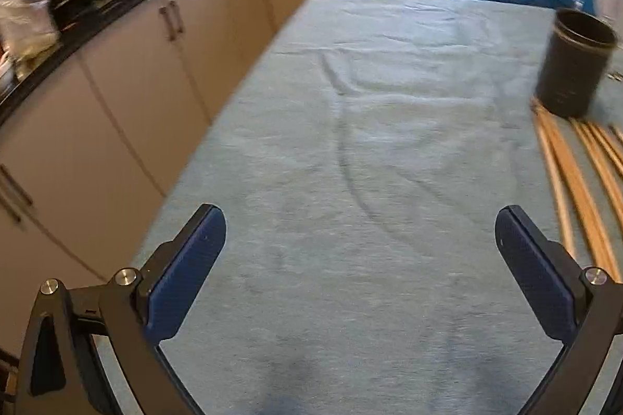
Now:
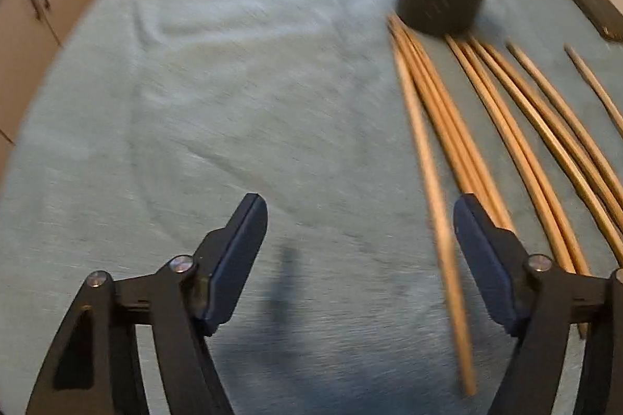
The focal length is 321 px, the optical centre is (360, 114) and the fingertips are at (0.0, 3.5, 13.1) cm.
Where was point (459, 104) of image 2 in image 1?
[580, 165]
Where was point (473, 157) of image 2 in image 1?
[587, 200]
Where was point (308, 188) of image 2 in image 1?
[488, 209]
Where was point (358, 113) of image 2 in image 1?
[515, 165]
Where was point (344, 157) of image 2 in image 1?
[508, 192]
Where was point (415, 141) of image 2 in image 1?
[552, 187]
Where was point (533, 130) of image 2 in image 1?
out of view
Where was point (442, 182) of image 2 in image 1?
[569, 216]
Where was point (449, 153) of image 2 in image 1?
[573, 197]
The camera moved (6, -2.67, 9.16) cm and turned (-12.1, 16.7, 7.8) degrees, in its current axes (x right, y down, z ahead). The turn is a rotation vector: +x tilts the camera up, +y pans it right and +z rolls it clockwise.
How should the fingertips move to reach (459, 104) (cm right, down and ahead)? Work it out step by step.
In image 1: (580, 165)
Lens distortion: too large to triangulate
Depth by eye ~ 20.6 cm
Right of the camera ~ 6.6 cm
Down from the camera ~ -0.7 cm
Offset = (right, down, depth) - fingertips = (6.6, -0.7, 20.6) - (0.0, 3.5, 13.1) = (6.6, -4.2, 7.5) cm
Between the fingers? no
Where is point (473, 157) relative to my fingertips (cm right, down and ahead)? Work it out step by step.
In image 1: (587, 200)
Lens distortion: too large to triangulate
Depth by eye ~ 17.6 cm
Right of the camera ~ 6.5 cm
Down from the camera ~ 2.5 cm
Offset = (right, down, depth) - fingertips = (6.5, 2.5, 17.6) - (0.0, 3.5, 13.1) = (6.5, -1.0, 4.5) cm
Between the fingers? no
